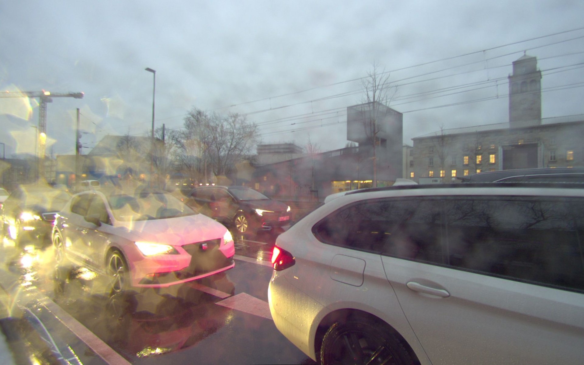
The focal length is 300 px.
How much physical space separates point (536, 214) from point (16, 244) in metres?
11.6

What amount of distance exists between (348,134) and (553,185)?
147 feet

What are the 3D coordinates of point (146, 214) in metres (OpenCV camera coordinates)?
(-2.74, 0.63, 5.91)

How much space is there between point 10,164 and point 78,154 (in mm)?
31055

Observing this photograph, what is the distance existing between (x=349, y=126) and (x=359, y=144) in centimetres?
414

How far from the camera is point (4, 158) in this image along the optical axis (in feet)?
169

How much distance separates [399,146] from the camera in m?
48.4

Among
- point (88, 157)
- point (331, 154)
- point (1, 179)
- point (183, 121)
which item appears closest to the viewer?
point (88, 157)

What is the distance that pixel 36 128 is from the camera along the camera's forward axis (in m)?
38.1

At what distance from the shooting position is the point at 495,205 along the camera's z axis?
5.56 ft

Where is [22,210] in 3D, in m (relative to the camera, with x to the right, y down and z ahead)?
(-7.58, 0.81, 8.69)

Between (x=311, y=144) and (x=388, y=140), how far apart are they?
930 inches

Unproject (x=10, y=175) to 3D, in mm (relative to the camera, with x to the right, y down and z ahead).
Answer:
(-44749, -1015, 49091)

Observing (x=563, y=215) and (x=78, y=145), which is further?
(x=78, y=145)

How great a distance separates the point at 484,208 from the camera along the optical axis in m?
1.70

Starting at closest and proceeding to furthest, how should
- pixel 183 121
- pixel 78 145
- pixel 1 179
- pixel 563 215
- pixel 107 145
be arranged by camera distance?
pixel 563 215, pixel 78 145, pixel 107 145, pixel 1 179, pixel 183 121

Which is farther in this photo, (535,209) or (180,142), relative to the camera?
(180,142)

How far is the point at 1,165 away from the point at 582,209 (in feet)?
242

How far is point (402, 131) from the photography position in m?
49.0

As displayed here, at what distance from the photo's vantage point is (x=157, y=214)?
19.8 feet

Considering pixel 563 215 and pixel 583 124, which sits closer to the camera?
pixel 563 215

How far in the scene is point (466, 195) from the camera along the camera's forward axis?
1.82m

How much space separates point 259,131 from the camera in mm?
77866
